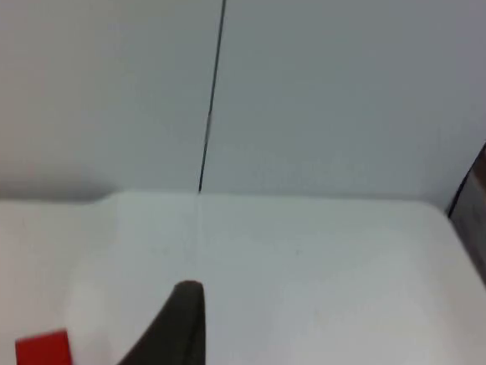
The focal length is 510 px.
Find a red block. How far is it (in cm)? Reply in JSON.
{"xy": [43, 350], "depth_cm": 48.2}
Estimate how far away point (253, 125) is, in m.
0.662
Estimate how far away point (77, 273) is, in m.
0.610
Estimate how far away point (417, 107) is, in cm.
66.3
